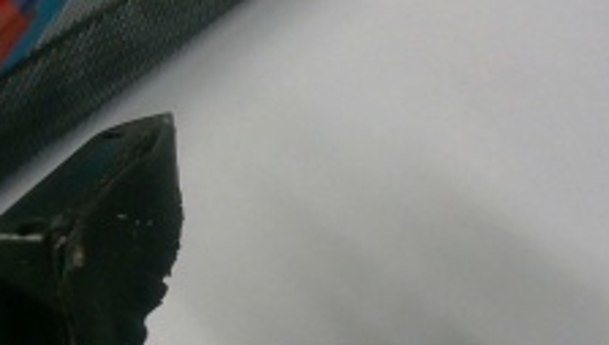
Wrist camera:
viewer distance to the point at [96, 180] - 2.9 in
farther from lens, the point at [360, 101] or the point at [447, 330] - The point at [360, 101]
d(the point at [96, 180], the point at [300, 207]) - 7.1 in
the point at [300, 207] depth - 10.0 in
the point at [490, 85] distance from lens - 11.1 in
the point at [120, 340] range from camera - 3.1 in
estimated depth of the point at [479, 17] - 12.1 in
